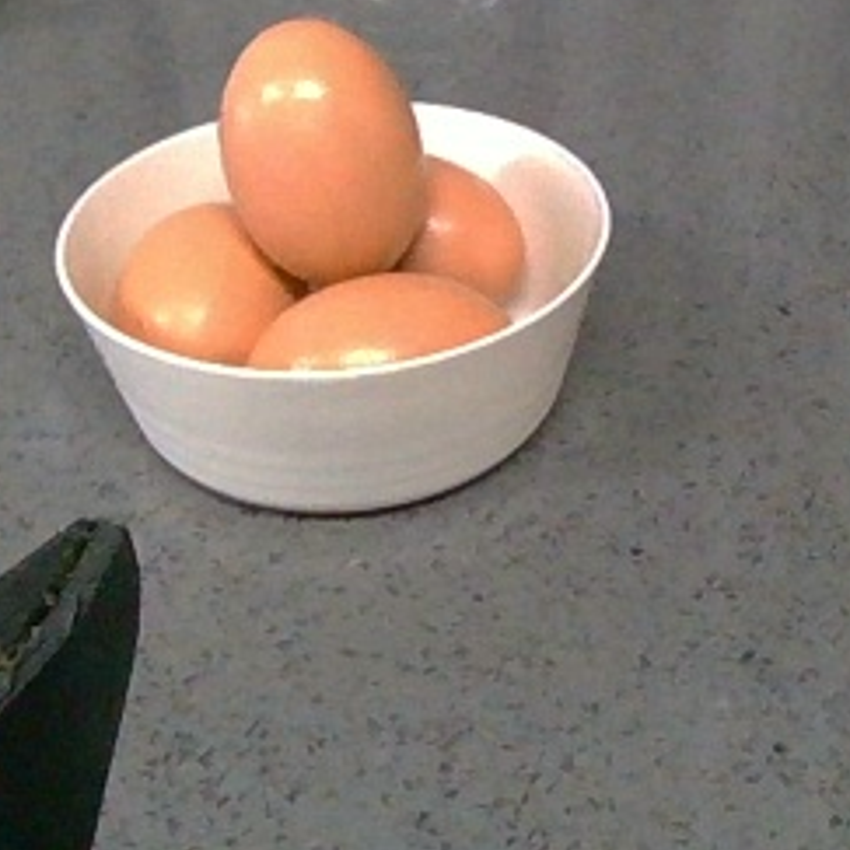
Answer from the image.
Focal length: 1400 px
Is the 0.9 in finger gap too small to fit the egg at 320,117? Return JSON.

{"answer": true}

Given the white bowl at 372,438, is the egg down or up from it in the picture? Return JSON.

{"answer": "up"}

